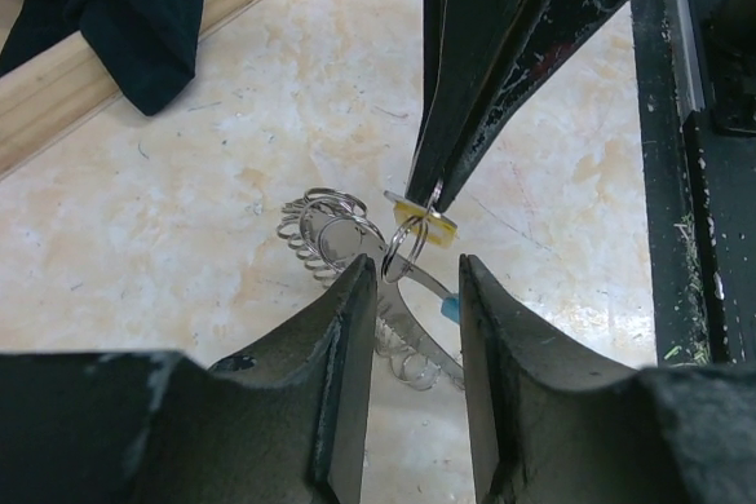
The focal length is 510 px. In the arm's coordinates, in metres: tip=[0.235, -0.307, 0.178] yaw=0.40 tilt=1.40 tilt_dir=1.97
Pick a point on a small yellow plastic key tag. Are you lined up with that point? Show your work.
Small yellow plastic key tag: pixel (441, 228)
Going straight down, the gripper lands at: (430, 379)
Offset right in the image ≈ 0.007 m
Offset up in the image ≈ 0.013 m
Image right, in the arm's axes = (cos(yaw), sin(yaw)) = (cos(0.40), sin(0.40)) = (0.921, 0.389)
Image up, in the arm's axes = (-sin(yaw), cos(yaw)) = (-0.389, 0.921)
Move = offset right · image right + offset up · image up = 0.007 · (0.921, 0.389) + 0.013 · (-0.389, 0.921) = (0.001, 0.015) m
Goal = tip + move = (0.235, -0.307) + (0.001, 0.015) = (0.236, -0.292) m
Length of the move = √(0.001² + 0.015²) = 0.015 m
Lined up (within 0.02 m)? 0.015 < 0.02, so yes
